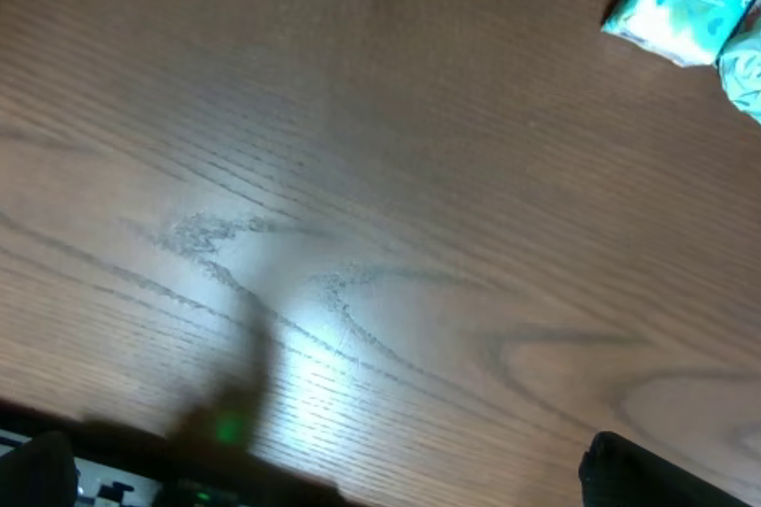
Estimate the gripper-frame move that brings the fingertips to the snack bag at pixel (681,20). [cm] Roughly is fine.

Right by 17 centimetres; up by 7 centimetres; forward by 20 centimetres.

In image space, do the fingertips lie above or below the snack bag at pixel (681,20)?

Below.

